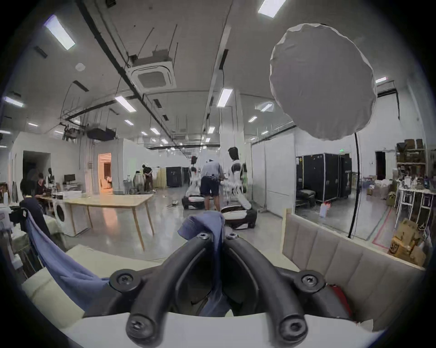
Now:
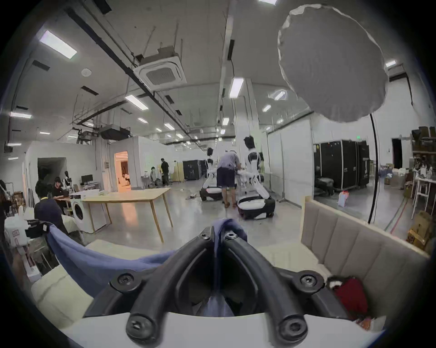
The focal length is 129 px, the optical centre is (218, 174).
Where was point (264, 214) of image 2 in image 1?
[246, 225]
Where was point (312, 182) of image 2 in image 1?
[293, 194]
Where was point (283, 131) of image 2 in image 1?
[267, 142]
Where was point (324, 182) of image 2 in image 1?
[305, 194]
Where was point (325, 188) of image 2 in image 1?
[306, 199]
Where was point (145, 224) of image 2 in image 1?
[126, 230]
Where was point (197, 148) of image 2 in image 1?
[181, 155]
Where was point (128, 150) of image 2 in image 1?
[113, 151]
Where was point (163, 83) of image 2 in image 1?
[153, 86]
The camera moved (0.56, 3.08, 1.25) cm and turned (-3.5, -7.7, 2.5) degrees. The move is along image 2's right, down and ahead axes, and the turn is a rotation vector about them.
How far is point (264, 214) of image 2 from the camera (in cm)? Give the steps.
In image 1: (246, 225)
Lens distortion: small
Without the rotation = (246, 225) rotated by (3.5, 7.7, -2.5) degrees = (266, 216)
Disparity in x = 266 - 264 = 2 px, too small to triangulate
Estimated depth ≈ 217.5 cm
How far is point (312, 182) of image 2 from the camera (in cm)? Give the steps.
In image 1: (293, 194)
Lens distortion: too large to triangulate
Estimated depth ≈ 196.5 cm
